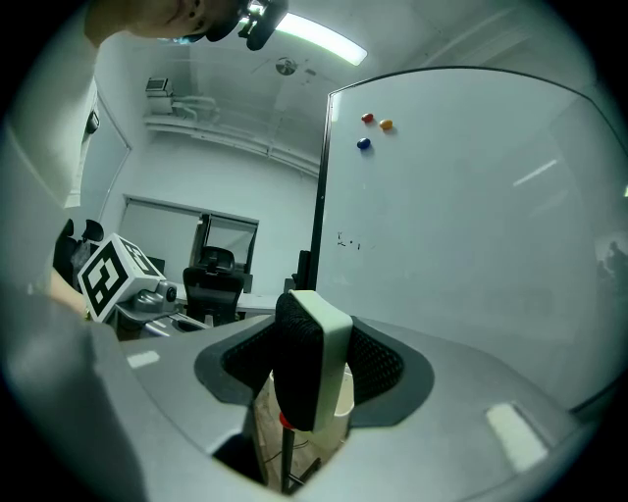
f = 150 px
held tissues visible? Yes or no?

No

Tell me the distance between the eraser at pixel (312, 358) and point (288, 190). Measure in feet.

8.3

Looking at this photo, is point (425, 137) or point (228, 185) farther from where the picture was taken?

point (228, 185)

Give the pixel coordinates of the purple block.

Not in the image

